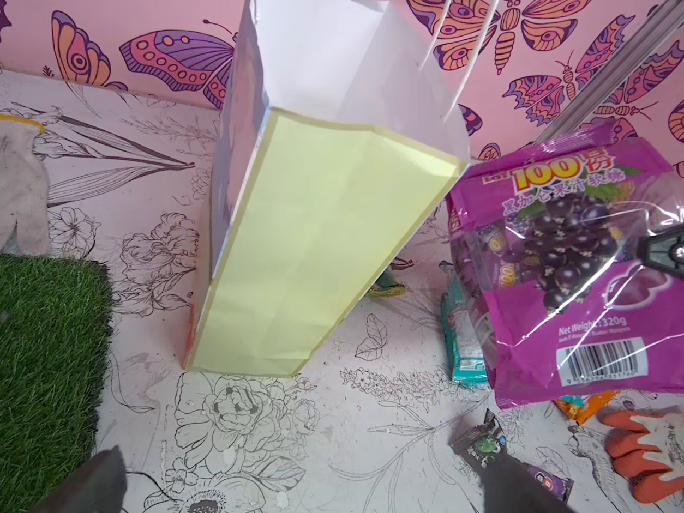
Operator: If the purple grape pouch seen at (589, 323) were pushed directly toward the centre of the photo, which way would it move in the image, left or right?
(A) left (B) right
Robot: (A) left
Operator: Viewing the camera frame correctly, on which side of the gripper is the purple grape pouch, right or left?
(A) left (B) right
Robot: (B) right
